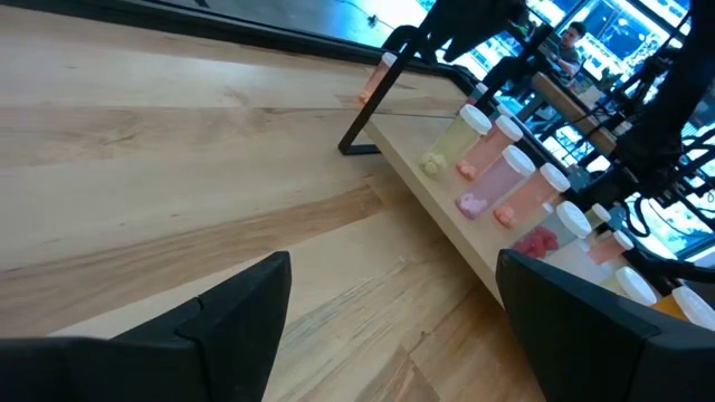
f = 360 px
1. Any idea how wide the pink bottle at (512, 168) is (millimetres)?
21 millimetres
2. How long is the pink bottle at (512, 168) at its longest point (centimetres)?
6.5 centimetres
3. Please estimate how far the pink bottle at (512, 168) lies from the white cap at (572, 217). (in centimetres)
5.2 centimetres
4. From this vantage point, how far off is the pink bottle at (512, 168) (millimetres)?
263 millimetres
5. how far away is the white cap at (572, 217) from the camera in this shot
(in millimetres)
246 millimetres
